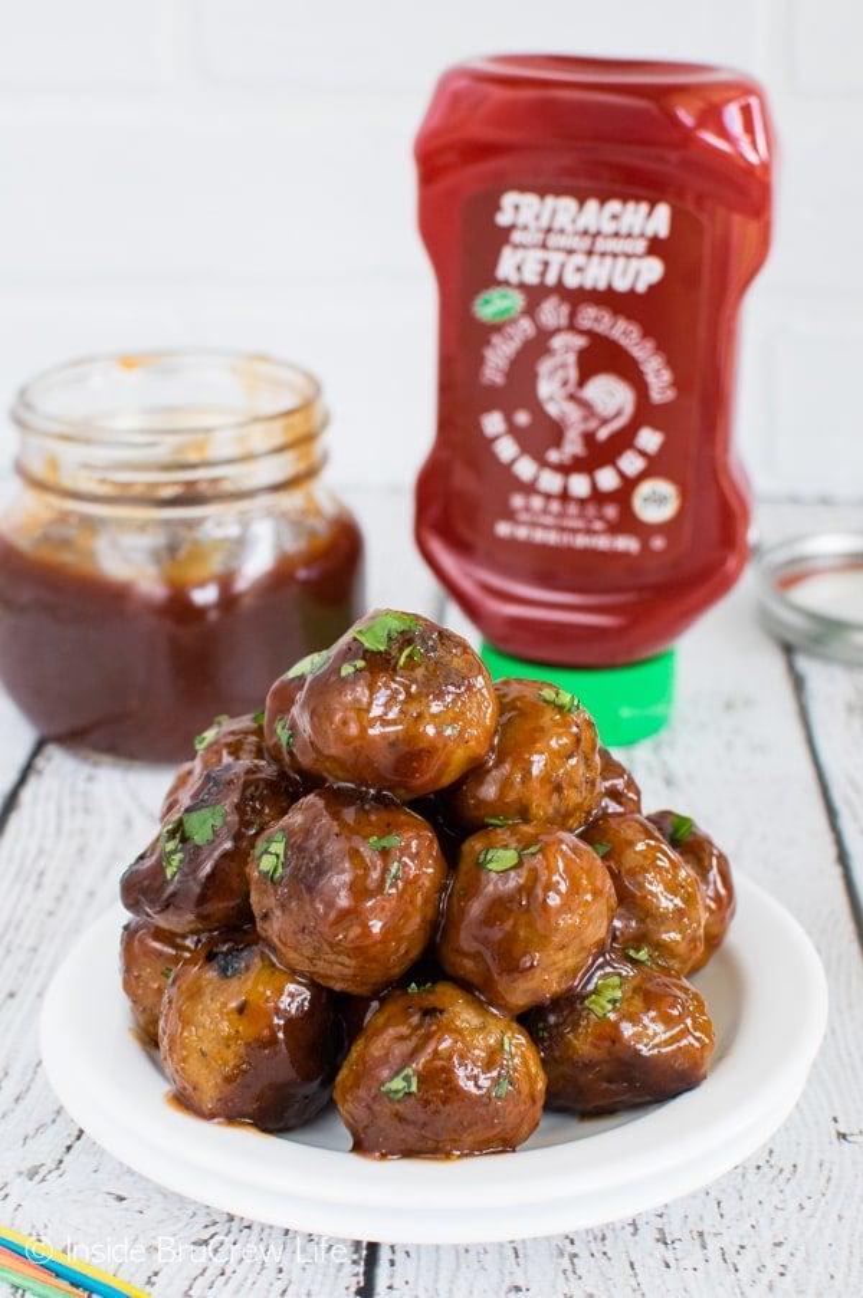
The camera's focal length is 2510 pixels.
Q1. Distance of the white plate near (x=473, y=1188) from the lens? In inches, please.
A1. 19.0

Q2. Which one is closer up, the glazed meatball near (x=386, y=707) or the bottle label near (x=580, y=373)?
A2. glazed meatball

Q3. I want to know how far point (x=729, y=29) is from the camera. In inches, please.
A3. 36.4

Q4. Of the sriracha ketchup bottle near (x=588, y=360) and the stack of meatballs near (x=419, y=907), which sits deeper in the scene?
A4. sriracha ketchup bottle

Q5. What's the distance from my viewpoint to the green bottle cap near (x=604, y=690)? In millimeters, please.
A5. 739

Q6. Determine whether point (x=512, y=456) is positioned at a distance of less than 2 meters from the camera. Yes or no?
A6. yes

